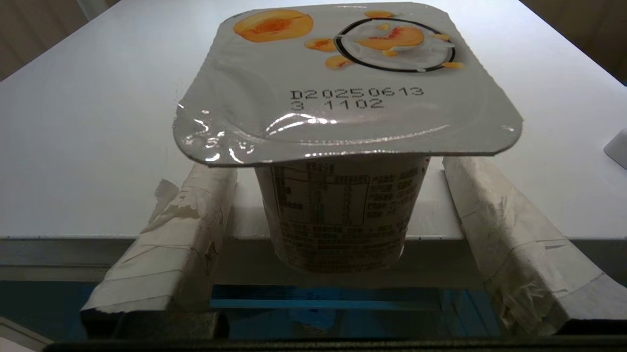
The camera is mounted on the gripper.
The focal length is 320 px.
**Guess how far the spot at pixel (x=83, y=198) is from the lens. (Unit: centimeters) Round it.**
Approx. 15 cm.

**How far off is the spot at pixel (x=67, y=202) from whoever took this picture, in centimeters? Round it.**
Approx. 15 cm.

